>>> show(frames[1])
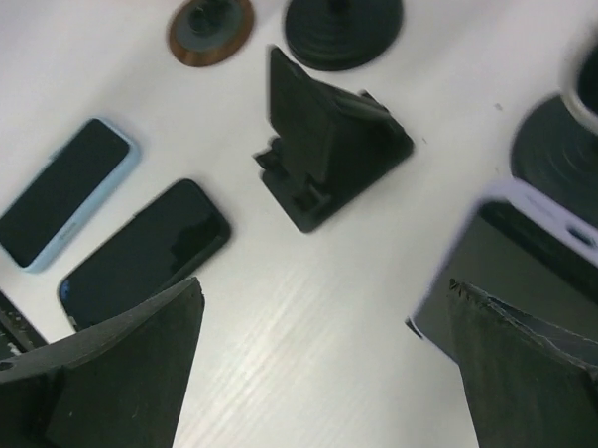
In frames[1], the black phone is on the left.
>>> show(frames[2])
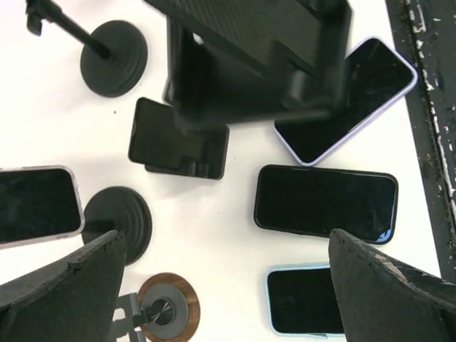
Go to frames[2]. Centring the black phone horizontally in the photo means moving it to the left.
